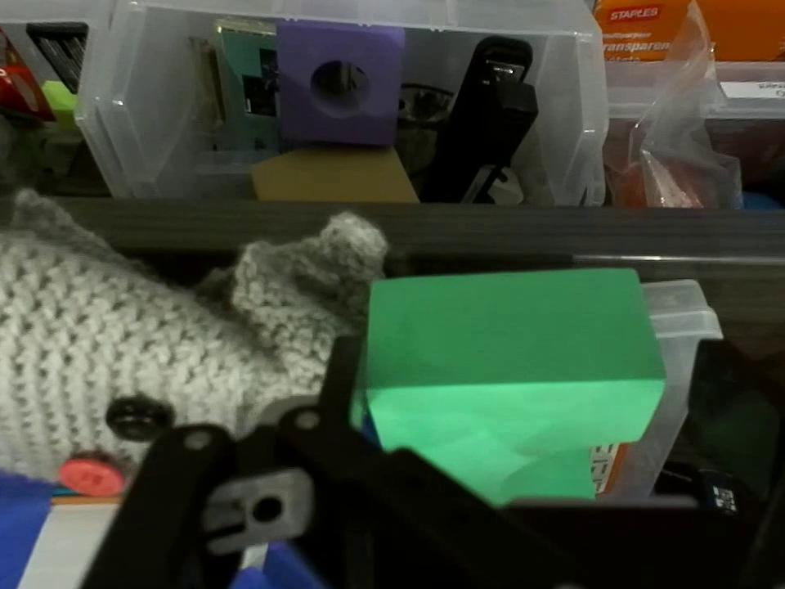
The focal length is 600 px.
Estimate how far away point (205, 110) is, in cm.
43.8
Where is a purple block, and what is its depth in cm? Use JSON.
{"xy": [351, 115], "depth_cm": 38.6}
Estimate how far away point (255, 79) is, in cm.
41.2
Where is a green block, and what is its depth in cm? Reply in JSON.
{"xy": [514, 370], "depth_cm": 14.8}
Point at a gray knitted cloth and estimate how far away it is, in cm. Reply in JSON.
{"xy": [42, 330], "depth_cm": 15.2}
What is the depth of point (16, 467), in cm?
19.5
